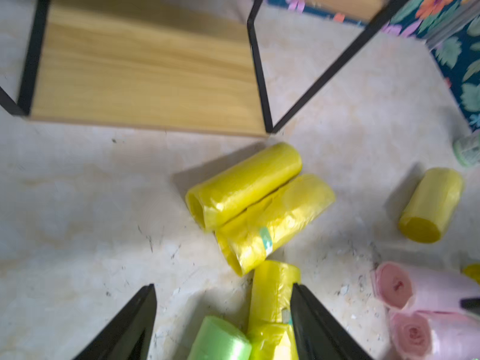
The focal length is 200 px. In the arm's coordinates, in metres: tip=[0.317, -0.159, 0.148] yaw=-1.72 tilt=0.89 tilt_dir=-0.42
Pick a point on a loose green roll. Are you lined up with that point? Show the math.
Loose green roll: pixel (219, 338)
Going straight down, the gripper lands at: (189, 279)
Gap right in the image ≈ 0.021 m
Gap up in the image ≈ -0.041 m
Image right, in the arm's axes = (cos(yaw), sin(yaw)) = (cos(-1.72), sin(-1.72)) = (-0.149, -0.989)
Image up, in the arm's axes = (-sin(yaw), cos(yaw)) = (0.989, -0.149)
Move = gap right × image right + gap up × image up = 0.021 × (-0.149, -0.989) + (-0.041) × (0.989, -0.149) = (-0.044, -0.015) m
New position = tip + move = (0.317, -0.159) + (-0.044, -0.015) = (0.273, -0.174) m
Length of the move = √((-0.044)² + (-0.015)²) = 0.046 m
Lined up (within 0.02 m)? 0.046 ≥ 0.02, so no
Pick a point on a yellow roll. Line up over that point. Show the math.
Yellow roll: pixel (273, 293)
Going straight down, the gripper lands at: (189, 279)
Gap right in the image ≈ 0.072 m
Gap up in the image ≈ -0.011 m
Image right, in the arm's axes = (cos(yaw), sin(yaw)) = (cos(-1.72), sin(-1.72)) = (-0.149, -0.989)
Image up, in the arm's axes = (-sin(yaw), cos(yaw)) = (0.989, -0.149)
Move = gap right × image right + gap up × image up = 0.072 × (-0.149, -0.989) + (-0.011) × (0.989, -0.149) = (-0.022, -0.070) m
New position = tip + move = (0.317, -0.159) + (-0.022, -0.070) = (0.295, -0.229) m
Length of the move = √((-0.022)² + (-0.070)²) = 0.073 m
Lined up before the move (within 0.02 m)? 0.073 ≥ 0.02, so no
